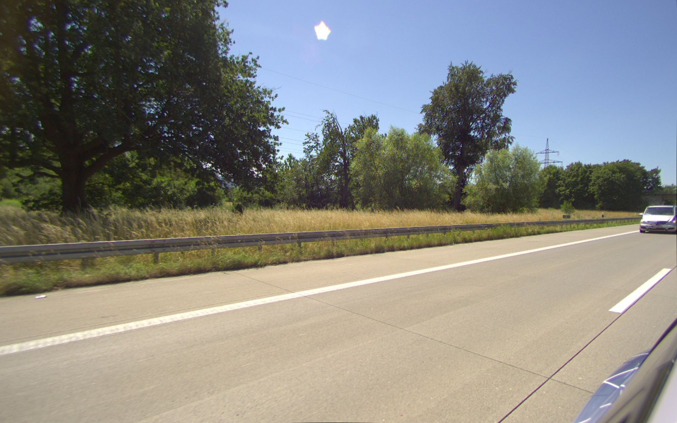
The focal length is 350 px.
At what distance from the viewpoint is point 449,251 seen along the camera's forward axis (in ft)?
39.0

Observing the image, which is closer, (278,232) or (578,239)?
(278,232)

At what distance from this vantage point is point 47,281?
20.7ft

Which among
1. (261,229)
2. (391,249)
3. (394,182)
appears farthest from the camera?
(394,182)

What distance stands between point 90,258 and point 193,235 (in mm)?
2405

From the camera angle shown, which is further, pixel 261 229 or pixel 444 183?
pixel 444 183

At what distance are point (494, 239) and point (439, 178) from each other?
22.9 meters

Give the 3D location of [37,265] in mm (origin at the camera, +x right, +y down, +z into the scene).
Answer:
(-5861, 1106, 6930)

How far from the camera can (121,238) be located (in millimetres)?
8339

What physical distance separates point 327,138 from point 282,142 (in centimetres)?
2895

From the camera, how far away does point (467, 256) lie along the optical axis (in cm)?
1061

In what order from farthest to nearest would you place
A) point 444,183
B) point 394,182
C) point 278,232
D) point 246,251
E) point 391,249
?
1. point 444,183
2. point 394,182
3. point 391,249
4. point 278,232
5. point 246,251

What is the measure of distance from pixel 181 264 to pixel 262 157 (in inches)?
435

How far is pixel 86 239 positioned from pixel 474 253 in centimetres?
1103

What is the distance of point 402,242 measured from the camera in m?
12.8

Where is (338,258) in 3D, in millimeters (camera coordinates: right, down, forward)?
(134, 1413, 10119)

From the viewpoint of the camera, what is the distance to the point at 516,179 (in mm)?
39191

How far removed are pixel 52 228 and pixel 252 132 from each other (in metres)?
9.36

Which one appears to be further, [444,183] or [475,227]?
[444,183]

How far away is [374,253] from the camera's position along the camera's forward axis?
1135cm

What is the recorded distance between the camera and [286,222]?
11888 mm

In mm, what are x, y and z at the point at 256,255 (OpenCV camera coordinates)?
(-1995, 1200, 9052)

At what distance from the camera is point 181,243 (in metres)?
8.34
